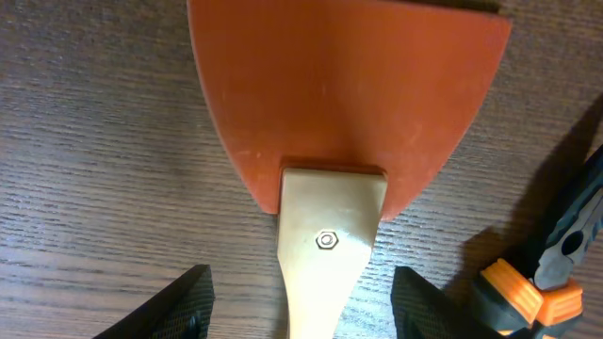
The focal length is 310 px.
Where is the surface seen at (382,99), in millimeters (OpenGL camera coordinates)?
(26, 21, -93)

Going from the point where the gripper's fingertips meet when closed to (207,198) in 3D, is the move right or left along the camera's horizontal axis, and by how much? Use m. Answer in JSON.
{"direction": "left", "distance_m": 0.035}

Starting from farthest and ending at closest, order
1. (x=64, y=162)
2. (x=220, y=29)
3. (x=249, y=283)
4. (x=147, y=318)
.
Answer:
(x=249, y=283), (x=64, y=162), (x=220, y=29), (x=147, y=318)

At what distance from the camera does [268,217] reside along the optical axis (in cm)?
12.1

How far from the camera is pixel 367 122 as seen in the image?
0.095 metres

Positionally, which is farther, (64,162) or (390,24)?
(64,162)

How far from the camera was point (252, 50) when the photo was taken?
0.290 ft

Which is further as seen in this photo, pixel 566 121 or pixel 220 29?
pixel 566 121

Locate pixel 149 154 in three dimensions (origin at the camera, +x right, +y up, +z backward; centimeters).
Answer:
(-5.4, 0.5, -11.0)

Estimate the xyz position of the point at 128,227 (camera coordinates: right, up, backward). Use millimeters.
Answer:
(-67, -23, -120)

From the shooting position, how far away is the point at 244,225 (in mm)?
122

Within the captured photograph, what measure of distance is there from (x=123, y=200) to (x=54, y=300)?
62 millimetres

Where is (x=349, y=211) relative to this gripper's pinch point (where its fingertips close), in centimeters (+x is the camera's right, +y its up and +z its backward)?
(1.7, 2.1, -0.6)

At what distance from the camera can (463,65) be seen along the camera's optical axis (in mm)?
92

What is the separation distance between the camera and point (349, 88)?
92 millimetres

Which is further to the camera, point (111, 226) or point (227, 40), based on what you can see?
point (111, 226)

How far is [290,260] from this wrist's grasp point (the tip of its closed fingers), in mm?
13

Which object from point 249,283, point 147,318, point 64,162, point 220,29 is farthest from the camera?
point 249,283

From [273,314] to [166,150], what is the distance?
0.086 meters

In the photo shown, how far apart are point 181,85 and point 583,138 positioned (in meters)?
0.149

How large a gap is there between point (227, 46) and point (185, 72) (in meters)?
0.022

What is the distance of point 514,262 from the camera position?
0.412 ft

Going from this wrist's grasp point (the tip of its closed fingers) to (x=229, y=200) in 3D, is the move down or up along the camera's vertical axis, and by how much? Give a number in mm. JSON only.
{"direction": "up", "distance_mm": 23}

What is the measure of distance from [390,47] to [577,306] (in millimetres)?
125

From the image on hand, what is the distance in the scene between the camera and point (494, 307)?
11.8 cm

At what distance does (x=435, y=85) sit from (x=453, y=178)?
0.043 m

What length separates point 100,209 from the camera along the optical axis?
0.117m
